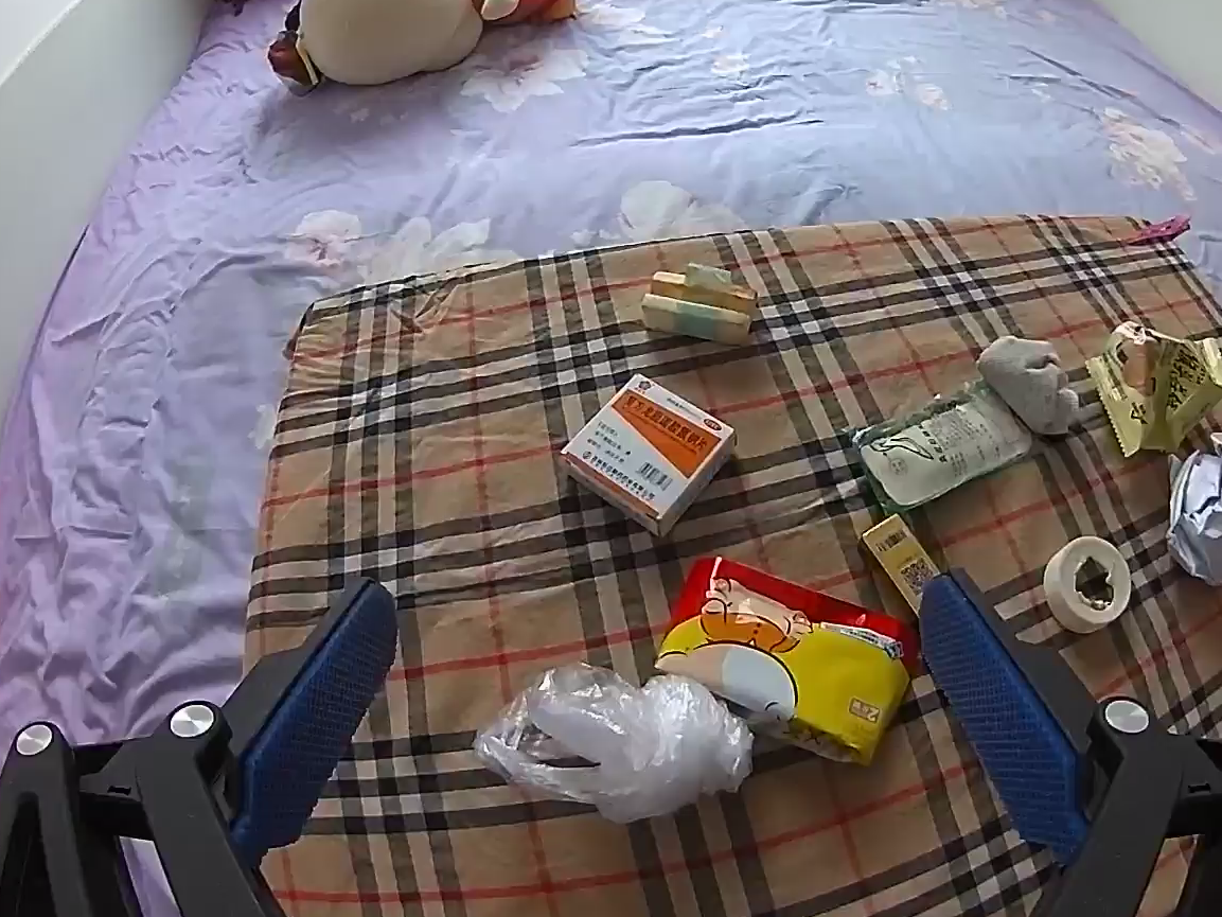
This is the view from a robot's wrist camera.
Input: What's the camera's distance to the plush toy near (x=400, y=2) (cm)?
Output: It's about 79.0 centimeters away.
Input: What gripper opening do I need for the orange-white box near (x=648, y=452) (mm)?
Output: 53 millimeters, roughly.
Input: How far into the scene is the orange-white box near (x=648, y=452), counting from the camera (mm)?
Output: The orange-white box near (x=648, y=452) sits about 251 millimeters away.
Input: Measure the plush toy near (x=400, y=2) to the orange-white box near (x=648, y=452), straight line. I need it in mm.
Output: Approximately 901 millimeters.
